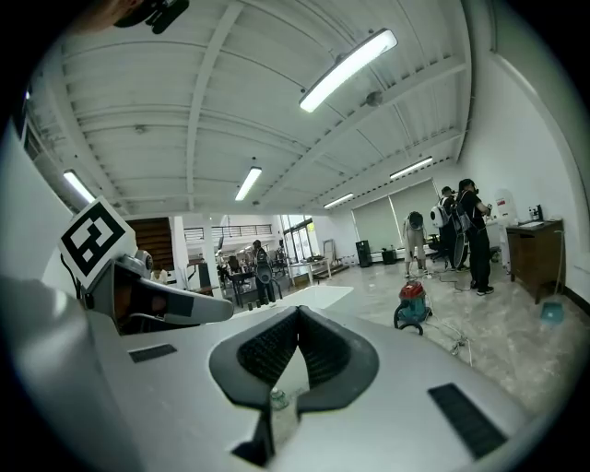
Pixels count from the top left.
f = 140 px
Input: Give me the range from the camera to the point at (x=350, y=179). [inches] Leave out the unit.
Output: 152.2
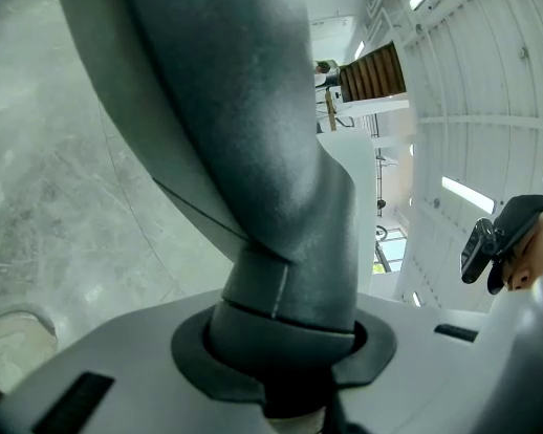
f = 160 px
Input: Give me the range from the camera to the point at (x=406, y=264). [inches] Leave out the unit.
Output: 151.6
